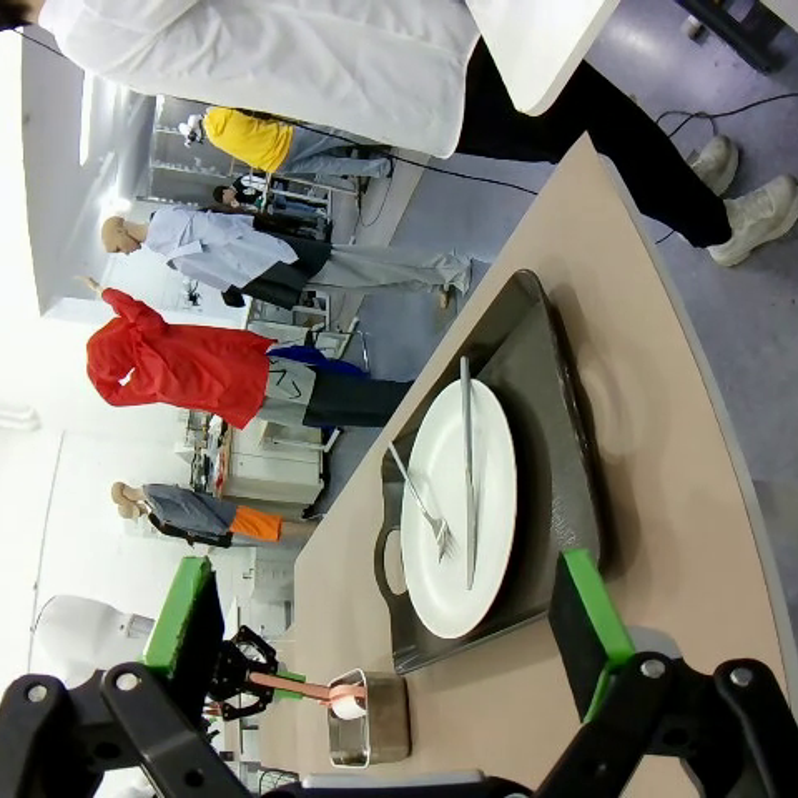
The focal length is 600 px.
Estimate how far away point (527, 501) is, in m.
0.498
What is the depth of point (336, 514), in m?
1.071
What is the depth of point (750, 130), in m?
1.252
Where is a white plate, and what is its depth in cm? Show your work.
Pixel: (449, 607)
Edges: (458, 384), (458, 635)
Size in pixels = 635 - 384 = 251 px
Real size ≈ 25.0 cm
Depth = focal length * real size / size in pixels = 600 * 25.0 / 251 = 59.8 cm
